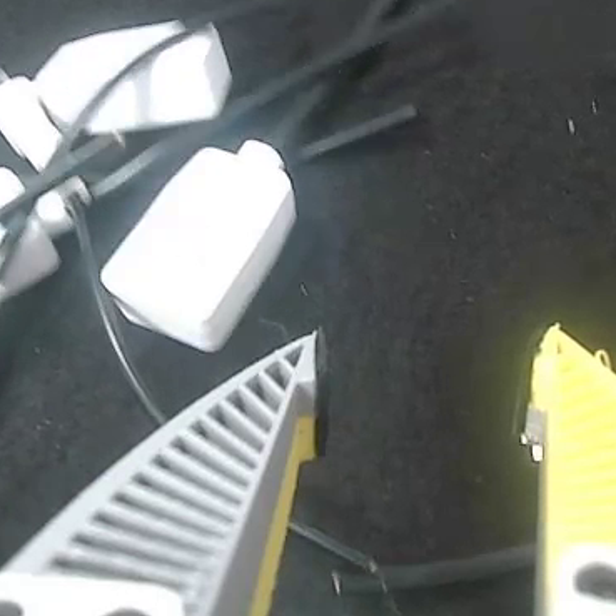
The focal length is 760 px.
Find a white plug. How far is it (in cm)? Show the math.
Location: (197, 254)
Edges: (149, 328), (270, 146)
Span in the image = sqrt((270 - 149)^2 + (328 - 146)^2) = 219 px
True span ≈ 5.8 cm
Depth = focal length * true span / span in the image = 760 * 5.8 / 219 = 20.1 cm
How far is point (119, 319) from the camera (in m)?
0.197
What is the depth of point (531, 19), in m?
0.260
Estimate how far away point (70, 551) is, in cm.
7.7
